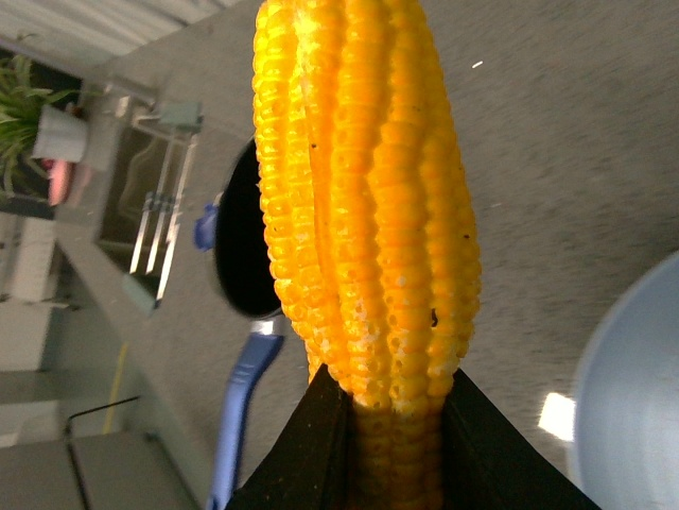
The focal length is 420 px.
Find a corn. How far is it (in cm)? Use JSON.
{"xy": [371, 228], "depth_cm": 7.3}
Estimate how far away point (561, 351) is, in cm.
24.9
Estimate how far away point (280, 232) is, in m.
0.09
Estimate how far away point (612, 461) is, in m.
0.20
